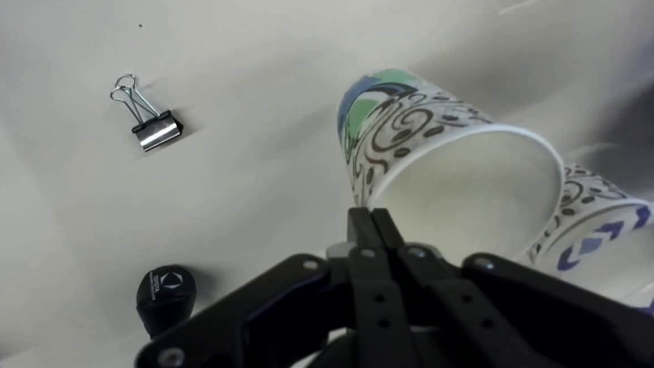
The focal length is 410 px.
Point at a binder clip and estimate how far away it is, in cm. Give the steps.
Position in the image: (155, 130)
Edge pixels: (123, 75), (166, 141)
Size in pixels = sqrt((166 - 123)^2 + (141 - 75)^2) = 79 px
Physical size: about 5.6 cm
Distance from the camera = focal length * physical size / size in pixels = 410 * 5.6 / 79 = 29.1 cm
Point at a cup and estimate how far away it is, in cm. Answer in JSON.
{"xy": [410, 125], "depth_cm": 17.8}
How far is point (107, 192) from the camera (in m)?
0.355
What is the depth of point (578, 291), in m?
0.108
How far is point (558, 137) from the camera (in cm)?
36.9
